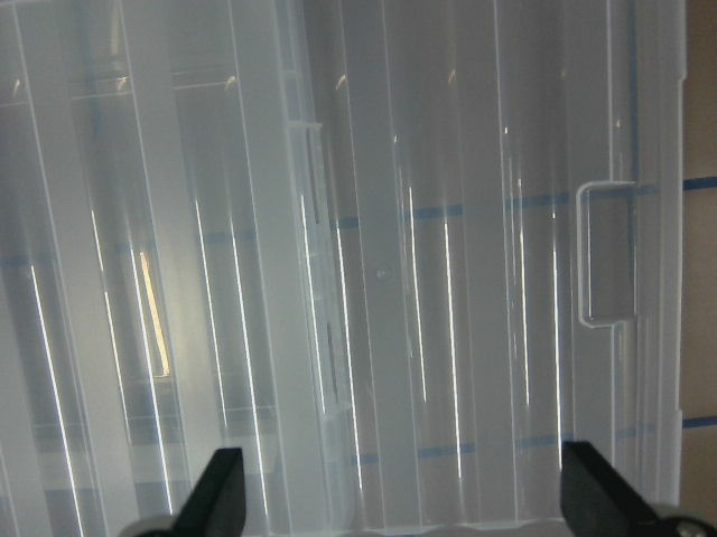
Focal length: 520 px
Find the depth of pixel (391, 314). approximately 0.503 m
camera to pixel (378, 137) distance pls approximately 0.475 m
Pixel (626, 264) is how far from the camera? approximately 0.497 m
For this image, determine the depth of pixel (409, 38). approximately 0.461 m
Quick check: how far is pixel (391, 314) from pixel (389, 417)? approximately 0.106 m
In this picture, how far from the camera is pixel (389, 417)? approximately 0.521 m
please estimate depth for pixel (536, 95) approximately 0.470 m
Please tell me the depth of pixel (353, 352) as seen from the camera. approximately 0.509 m
